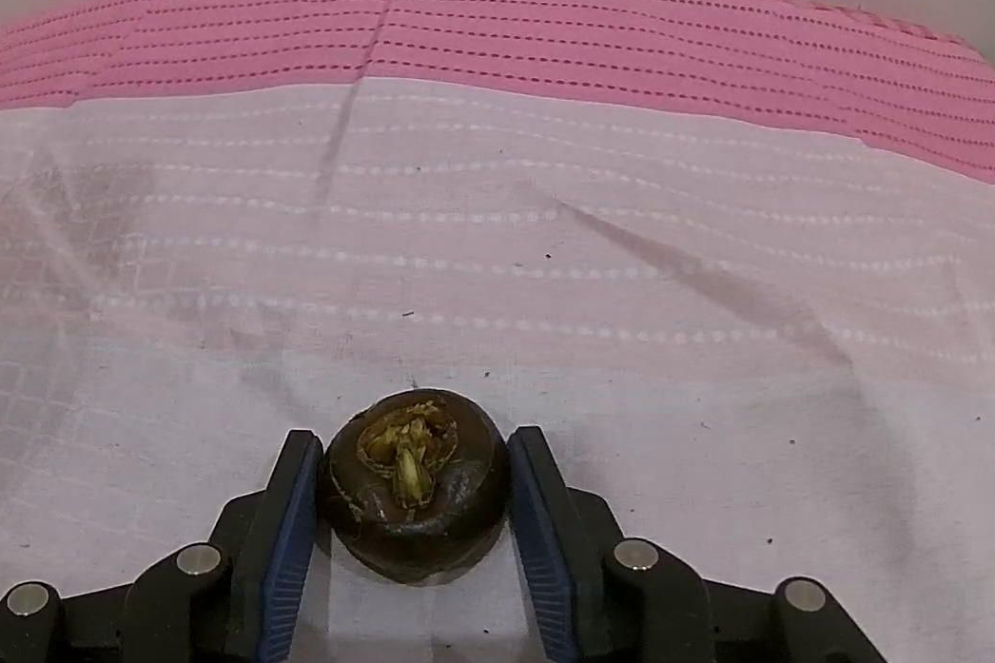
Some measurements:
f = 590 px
Operator: Jaw opening for the dark brown fruit near (416, 469)? Reply in plain English.
Robot: A gripper closing on the dark brown fruit near (416, 469) needs an opening of about 1.5 inches.
Operator: So how far away from us is the dark brown fruit near (416, 469) in this picture? Reply in plain English.
Robot: The dark brown fruit near (416, 469) has a depth from the camera of 4.1 inches.
